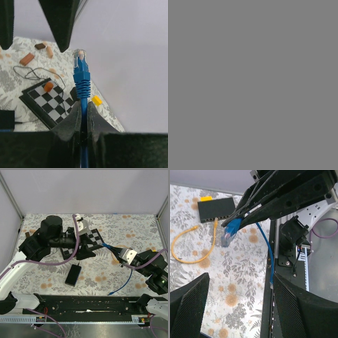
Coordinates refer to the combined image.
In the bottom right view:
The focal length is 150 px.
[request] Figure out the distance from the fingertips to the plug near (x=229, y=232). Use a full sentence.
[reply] The gap between the jaw tips and the plug near (x=229, y=232) is about 4 centimetres.
